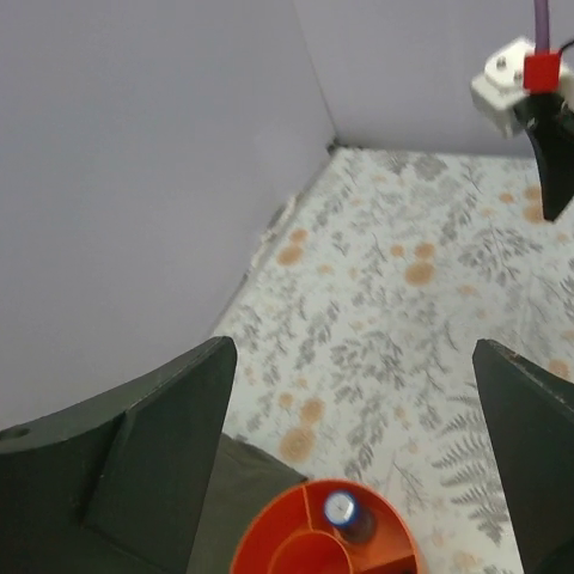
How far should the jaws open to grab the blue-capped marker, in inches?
1.0 inches
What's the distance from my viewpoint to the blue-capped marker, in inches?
14.5 inches
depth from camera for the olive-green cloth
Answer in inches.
17.9 inches
